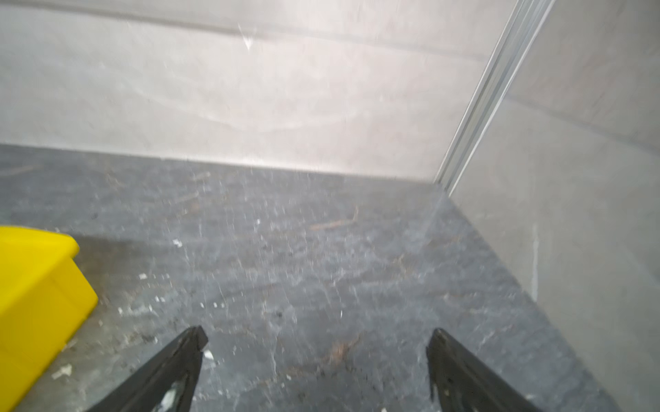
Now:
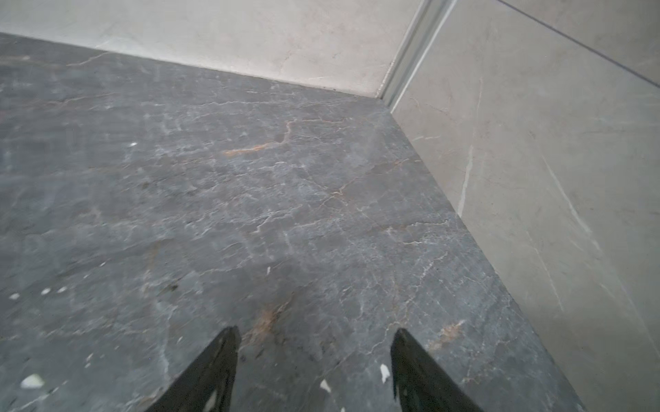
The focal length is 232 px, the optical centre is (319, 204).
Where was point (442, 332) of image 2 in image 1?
hidden
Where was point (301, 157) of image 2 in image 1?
[367, 232]
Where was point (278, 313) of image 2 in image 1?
[348, 347]
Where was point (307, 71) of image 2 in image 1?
[372, 166]
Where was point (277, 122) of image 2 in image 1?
[348, 205]
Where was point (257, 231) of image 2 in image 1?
[333, 284]
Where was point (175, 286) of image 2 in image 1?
[281, 314]
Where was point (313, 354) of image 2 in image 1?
[375, 386]
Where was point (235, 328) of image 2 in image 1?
[318, 350]
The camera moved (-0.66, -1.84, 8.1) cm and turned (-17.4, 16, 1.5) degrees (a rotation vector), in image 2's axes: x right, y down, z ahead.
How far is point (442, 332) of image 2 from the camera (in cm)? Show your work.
Same point in image 1: hidden, so can't triangulate
Estimated depth ≈ 20.0 cm
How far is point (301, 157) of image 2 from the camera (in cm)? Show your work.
Same point in image 1: (367, 232)
Lens distortion: small
Corrected for the turn = (367, 232) rotated by (17.4, -16, -1.5) degrees = (301, 160)
Shift in y = 160 − 157 = 3 px, too small to triangulate
Estimated depth ≈ 27.5 cm
